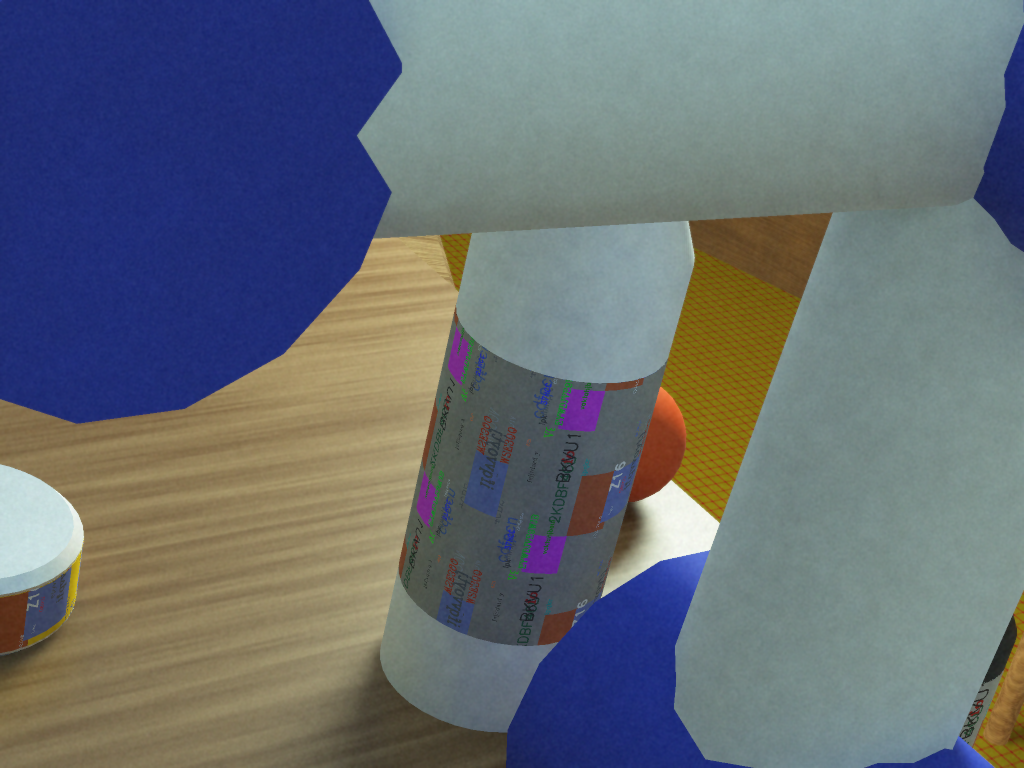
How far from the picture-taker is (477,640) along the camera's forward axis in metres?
0.746

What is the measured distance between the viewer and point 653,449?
89.1 centimetres

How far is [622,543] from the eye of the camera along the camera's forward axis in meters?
0.896

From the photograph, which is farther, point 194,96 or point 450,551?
point 450,551

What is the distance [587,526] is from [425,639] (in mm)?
77

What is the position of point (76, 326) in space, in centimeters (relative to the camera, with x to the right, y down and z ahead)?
(-8.4, -1.1, 40.1)

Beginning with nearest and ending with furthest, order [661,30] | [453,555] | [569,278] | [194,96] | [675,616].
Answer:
[194,96], [661,30], [675,616], [569,278], [453,555]

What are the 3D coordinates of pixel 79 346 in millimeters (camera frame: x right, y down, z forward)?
(-84, -7, 404)

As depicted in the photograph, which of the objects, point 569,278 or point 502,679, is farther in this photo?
point 502,679

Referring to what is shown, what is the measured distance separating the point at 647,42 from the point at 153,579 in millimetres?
437

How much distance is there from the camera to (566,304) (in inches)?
26.78

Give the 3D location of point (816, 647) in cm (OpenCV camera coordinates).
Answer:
(7.8, 6.7, 53.2)

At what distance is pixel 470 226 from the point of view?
1.474 feet

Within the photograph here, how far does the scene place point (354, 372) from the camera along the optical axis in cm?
97.6

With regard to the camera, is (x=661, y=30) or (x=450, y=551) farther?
(x=450, y=551)

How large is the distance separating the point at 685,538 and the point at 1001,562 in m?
0.392

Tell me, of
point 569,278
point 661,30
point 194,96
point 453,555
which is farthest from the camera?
point 453,555

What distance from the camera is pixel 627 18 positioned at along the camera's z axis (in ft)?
1.393

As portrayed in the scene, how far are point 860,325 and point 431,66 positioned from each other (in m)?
0.144

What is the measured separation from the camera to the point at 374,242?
43.36 inches

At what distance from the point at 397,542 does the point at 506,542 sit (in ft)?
0.469

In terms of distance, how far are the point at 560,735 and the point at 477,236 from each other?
0.185 m

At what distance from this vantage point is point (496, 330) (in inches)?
27.37
